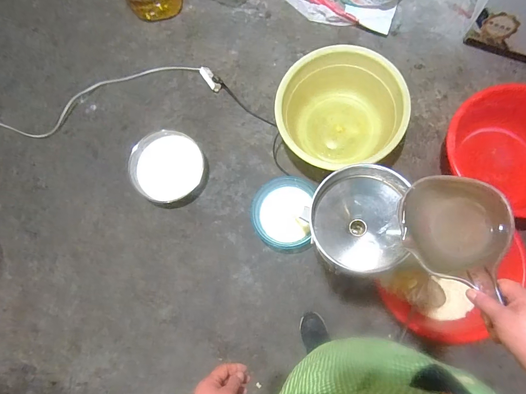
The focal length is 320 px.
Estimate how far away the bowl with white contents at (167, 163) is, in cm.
135.1
